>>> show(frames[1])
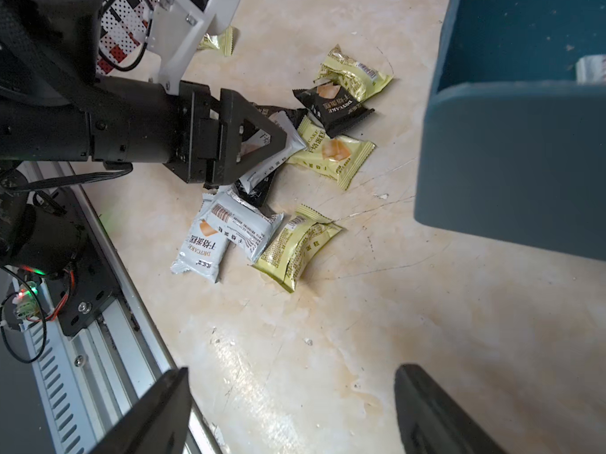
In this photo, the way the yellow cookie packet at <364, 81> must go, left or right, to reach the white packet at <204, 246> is left.
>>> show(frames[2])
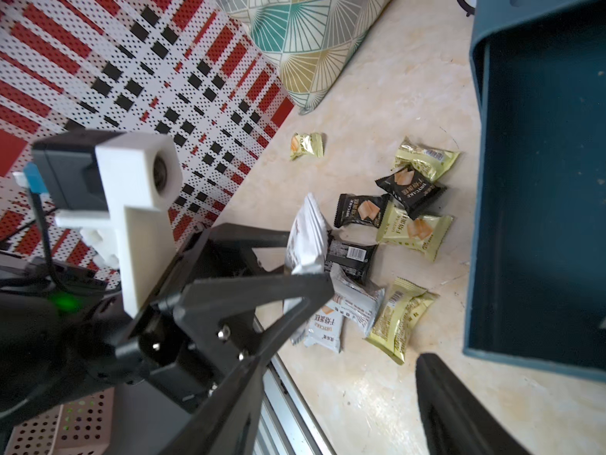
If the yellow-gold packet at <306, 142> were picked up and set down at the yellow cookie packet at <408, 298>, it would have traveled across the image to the right.
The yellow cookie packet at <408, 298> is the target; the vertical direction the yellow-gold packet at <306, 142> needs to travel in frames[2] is down.
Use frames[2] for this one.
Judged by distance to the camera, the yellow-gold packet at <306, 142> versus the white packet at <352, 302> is farther.
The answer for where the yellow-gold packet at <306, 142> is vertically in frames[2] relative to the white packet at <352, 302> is up.
